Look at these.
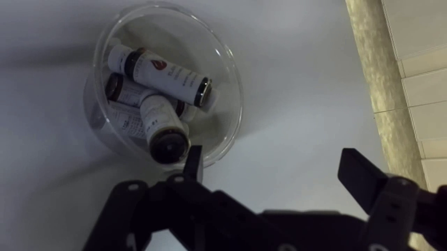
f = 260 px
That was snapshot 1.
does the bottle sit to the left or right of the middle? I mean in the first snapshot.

left

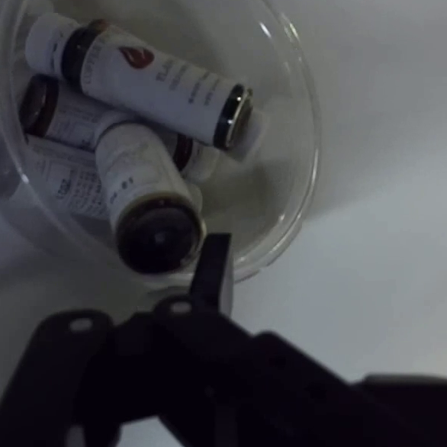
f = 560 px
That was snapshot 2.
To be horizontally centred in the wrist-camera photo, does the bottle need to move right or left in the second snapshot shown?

right

